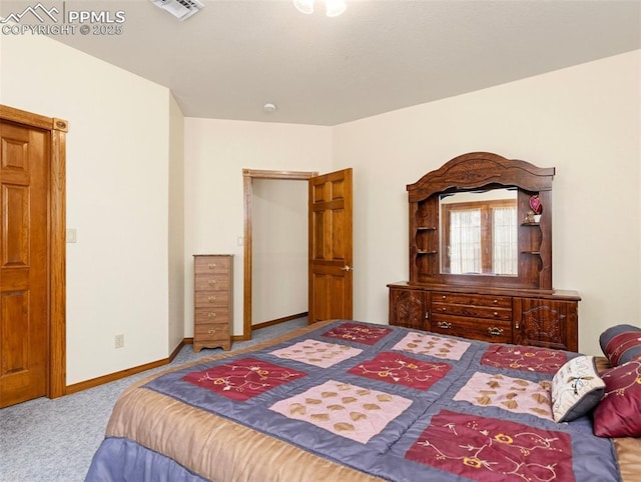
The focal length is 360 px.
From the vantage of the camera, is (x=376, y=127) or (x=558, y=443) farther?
(x=376, y=127)

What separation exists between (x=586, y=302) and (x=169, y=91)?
4.23 metres

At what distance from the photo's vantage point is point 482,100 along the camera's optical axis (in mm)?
3514

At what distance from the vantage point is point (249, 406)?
1.20 m

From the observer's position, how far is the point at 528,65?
3029 mm

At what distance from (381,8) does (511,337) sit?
2654mm

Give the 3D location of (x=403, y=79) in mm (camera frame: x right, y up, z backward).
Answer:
(761, 1489, -3303)

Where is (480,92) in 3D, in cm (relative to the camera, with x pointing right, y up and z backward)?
(157, 146, -352)

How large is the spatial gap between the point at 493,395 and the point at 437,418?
0.98ft

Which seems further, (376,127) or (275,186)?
(275,186)

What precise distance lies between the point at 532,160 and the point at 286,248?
3.46 m

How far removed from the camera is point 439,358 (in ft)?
5.63

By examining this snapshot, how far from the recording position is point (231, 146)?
4.32 metres

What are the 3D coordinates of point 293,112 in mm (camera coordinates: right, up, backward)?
(-302, 1463, -4078)

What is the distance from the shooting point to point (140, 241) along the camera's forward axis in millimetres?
3279

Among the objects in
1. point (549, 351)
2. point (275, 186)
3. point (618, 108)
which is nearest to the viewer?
point (549, 351)

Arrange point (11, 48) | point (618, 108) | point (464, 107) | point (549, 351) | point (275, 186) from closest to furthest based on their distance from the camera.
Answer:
point (549, 351) → point (11, 48) → point (618, 108) → point (464, 107) → point (275, 186)

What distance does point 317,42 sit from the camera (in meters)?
2.66

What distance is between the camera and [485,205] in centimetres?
338

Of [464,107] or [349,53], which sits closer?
[349,53]

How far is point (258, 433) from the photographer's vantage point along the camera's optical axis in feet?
3.46

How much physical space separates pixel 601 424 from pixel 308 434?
0.84m

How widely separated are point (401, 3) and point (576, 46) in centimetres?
153
